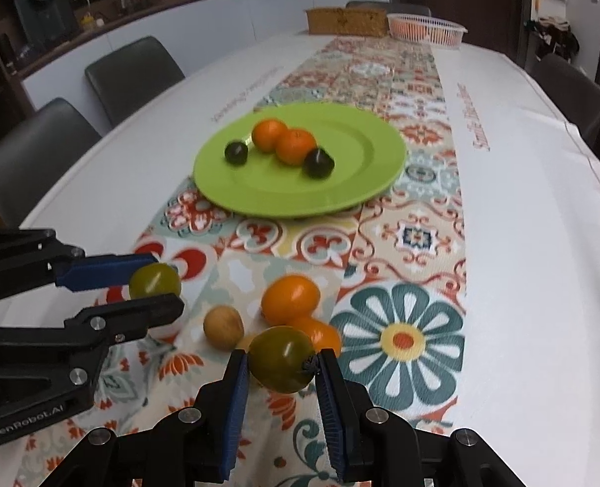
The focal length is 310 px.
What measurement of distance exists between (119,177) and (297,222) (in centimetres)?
27.7

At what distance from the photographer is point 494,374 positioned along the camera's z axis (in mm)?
155

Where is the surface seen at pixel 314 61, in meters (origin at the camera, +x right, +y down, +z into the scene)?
(0.038, -0.410, 0.600)

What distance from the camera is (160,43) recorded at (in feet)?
3.111

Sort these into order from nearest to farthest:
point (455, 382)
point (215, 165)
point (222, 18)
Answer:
point (455, 382) < point (215, 165) < point (222, 18)

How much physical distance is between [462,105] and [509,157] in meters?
0.152

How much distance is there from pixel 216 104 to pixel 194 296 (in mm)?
388

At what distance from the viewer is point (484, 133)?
1.141ft

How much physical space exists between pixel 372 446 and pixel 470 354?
13.6 centimetres

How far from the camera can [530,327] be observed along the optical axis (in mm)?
170

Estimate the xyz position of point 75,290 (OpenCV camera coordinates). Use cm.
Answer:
(-11.6, 2.2, 12.6)

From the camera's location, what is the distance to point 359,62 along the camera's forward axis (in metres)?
0.576

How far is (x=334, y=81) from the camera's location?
1.603 ft

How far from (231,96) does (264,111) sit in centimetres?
16.6

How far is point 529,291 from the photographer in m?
0.190

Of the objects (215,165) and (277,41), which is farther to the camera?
(277,41)

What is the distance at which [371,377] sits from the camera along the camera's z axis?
0.544 feet

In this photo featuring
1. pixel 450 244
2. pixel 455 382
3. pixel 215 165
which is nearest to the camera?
pixel 455 382

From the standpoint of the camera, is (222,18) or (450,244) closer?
(450,244)

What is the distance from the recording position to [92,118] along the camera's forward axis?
0.828 m

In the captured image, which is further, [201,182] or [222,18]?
[222,18]

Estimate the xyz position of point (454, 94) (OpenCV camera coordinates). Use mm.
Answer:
(270, -265, 440)

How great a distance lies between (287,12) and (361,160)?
188.3cm
